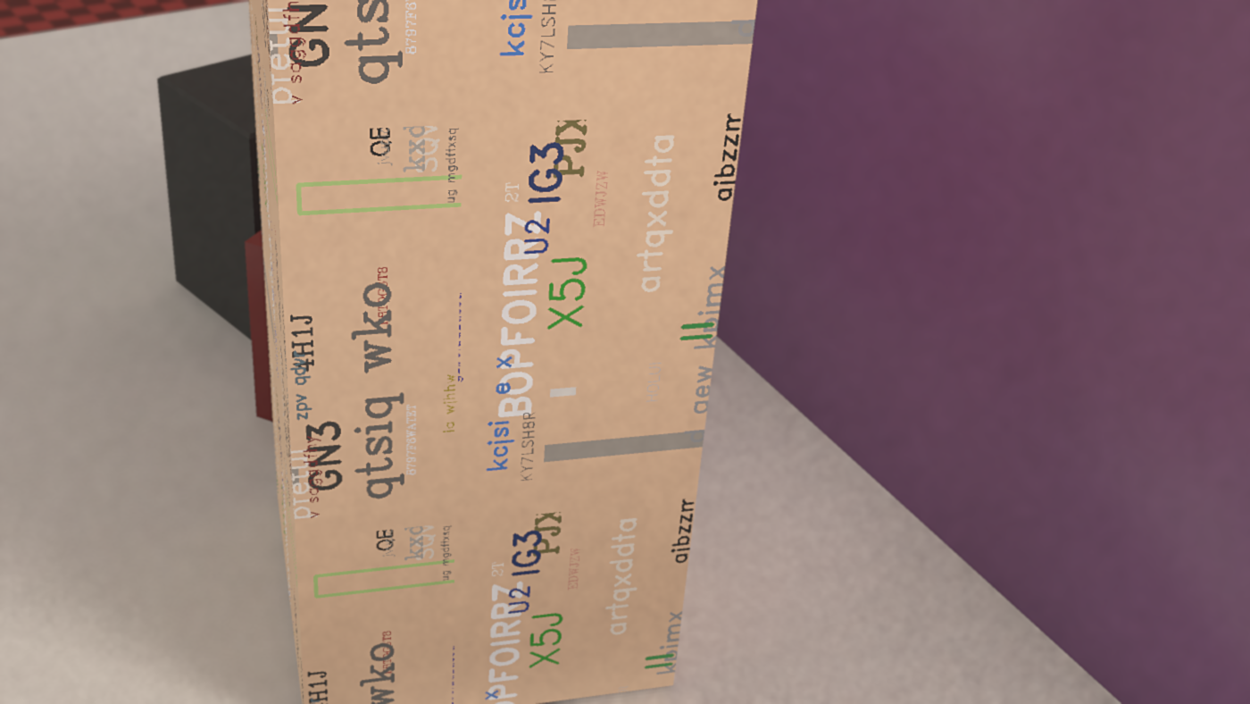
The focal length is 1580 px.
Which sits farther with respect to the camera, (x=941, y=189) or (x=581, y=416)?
(x=941, y=189)

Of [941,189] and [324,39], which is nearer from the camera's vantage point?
[324,39]

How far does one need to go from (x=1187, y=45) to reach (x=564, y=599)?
140 millimetres

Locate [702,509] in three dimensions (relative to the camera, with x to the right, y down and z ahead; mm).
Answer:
(17, 34, 344)

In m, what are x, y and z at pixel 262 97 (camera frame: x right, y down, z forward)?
(-0.058, -0.040, 0.252)

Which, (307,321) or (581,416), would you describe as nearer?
(307,321)

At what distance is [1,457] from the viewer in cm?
34.2

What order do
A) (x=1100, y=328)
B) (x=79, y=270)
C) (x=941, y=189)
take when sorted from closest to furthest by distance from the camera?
(x=1100, y=328) → (x=941, y=189) → (x=79, y=270)

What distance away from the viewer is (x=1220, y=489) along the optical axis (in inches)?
10.63

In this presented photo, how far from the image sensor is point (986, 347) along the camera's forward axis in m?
0.315

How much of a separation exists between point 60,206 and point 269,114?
0.759ft

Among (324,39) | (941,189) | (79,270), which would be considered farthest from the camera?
(79,270)

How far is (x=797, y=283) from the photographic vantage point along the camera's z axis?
1.206 ft

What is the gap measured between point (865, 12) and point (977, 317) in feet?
0.219

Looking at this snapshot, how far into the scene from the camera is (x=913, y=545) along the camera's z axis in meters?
0.339

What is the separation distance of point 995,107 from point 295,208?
0.459 ft

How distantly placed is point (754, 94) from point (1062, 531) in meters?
0.124

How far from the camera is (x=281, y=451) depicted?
0.289 m

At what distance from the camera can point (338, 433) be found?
247 millimetres

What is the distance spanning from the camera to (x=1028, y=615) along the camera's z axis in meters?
0.322

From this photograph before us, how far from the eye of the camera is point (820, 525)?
1.124 ft

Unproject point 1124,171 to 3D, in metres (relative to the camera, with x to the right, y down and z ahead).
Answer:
(0.086, -0.031, 0.273)

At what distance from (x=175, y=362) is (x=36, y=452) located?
0.143 feet
